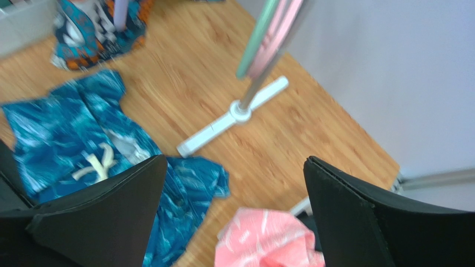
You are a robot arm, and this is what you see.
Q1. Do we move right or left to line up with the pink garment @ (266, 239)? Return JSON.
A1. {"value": "right"}

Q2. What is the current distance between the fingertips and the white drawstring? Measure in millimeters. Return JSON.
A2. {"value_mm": 374}

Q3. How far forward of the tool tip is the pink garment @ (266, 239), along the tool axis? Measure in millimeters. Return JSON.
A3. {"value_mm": 37}

